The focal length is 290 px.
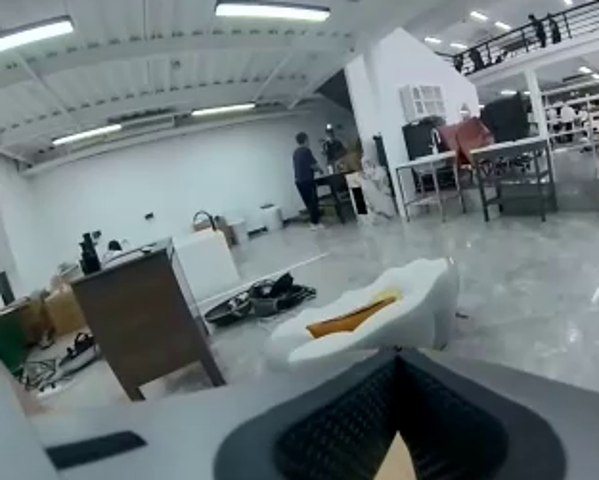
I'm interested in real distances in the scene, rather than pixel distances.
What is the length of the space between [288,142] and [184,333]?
5520 mm

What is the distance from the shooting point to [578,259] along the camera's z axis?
1.309 m

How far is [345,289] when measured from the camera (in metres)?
2.324

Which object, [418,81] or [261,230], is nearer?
[418,81]

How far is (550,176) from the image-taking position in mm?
2105

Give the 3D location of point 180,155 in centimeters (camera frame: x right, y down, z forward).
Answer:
(-252.6, -167.5, 602.7)

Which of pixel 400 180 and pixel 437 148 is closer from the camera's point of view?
pixel 437 148

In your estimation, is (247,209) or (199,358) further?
(247,209)

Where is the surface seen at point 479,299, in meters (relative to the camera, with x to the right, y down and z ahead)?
(1.024, 0.379, 1.461)

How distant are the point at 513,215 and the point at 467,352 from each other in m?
2.298

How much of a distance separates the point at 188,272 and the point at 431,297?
300.5 cm

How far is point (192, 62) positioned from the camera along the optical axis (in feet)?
13.115

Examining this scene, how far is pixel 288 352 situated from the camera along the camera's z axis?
3.999ft

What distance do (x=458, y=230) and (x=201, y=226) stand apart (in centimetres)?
504.0

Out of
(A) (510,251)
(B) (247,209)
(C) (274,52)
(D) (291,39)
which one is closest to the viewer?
(A) (510,251)

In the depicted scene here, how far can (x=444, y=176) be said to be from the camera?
374.9cm

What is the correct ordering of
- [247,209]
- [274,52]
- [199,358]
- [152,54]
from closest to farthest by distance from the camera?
[199,358] < [152,54] < [274,52] < [247,209]

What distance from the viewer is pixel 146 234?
6.188 meters

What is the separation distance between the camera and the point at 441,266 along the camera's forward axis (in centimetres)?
117.7

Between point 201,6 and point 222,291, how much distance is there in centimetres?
322.5

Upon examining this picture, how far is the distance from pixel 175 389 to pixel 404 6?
4501 millimetres

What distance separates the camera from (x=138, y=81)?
4161 millimetres

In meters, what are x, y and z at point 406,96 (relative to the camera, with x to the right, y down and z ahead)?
(1.957, -2.807, 4.901)
